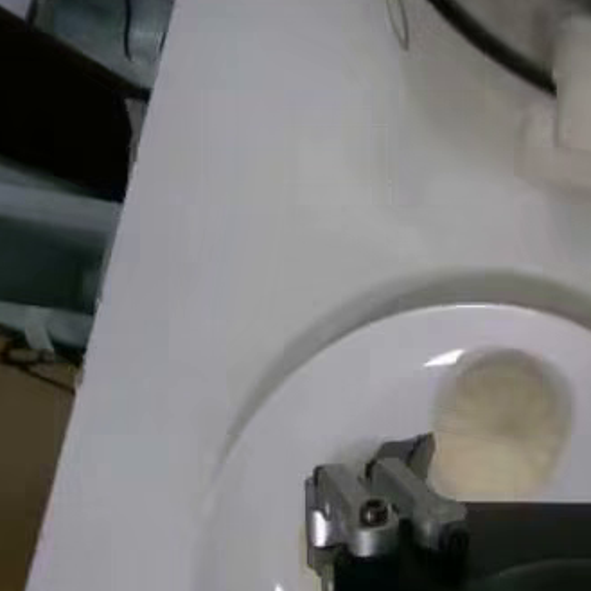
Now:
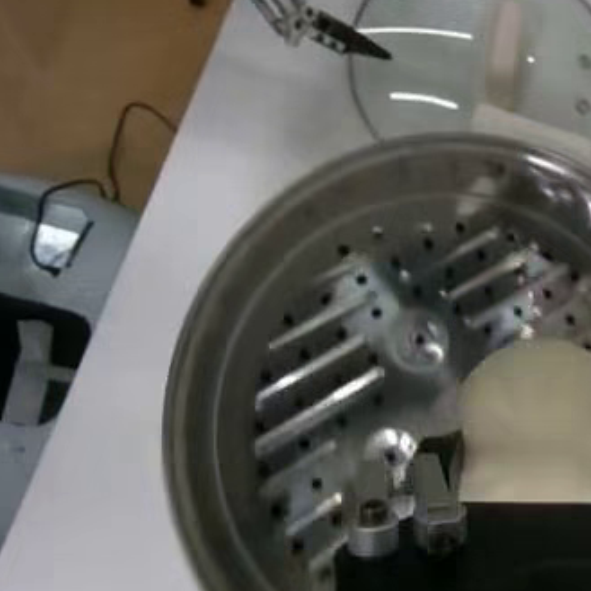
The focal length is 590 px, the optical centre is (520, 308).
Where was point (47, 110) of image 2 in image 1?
out of view
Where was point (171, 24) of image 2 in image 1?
out of view
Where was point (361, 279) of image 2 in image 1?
out of view
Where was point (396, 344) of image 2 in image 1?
out of view
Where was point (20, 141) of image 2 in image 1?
out of view
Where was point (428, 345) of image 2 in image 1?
out of view
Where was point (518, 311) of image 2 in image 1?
out of view
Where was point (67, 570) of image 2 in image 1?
[206, 166]
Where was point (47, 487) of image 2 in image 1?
[172, 83]
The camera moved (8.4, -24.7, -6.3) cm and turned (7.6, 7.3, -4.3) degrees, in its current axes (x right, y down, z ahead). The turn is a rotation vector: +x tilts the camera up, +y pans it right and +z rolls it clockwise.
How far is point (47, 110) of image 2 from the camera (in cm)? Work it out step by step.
Match in image 1: out of view, so can't triangulate
Depth by eye ≈ 119.0 cm
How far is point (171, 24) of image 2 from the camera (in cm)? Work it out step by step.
Match in image 1: out of view, so can't triangulate
Depth by eye ≈ 129.3 cm
